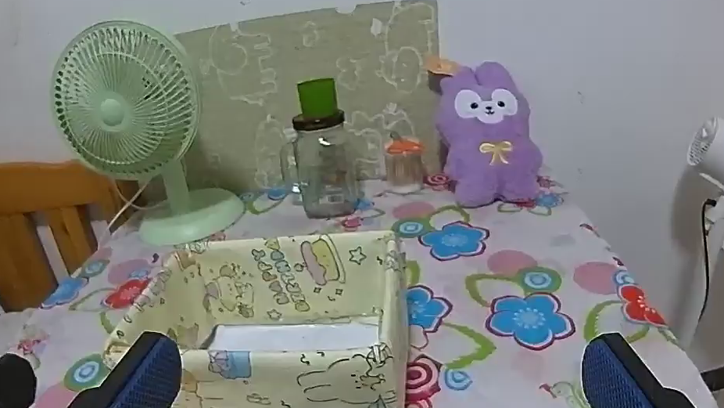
Q: Looking at this photo directly, which side of the picture is the purple plush rabbit on, right or left?
A: right
Q: To slide the purple plush rabbit away from the centre of the photo, which side of it should you push on, right or left?
A: left
Q: To move the yellow cartoon-print fabric box at 252,392 toward the middle of the image, do I slide it right or left?
A: right
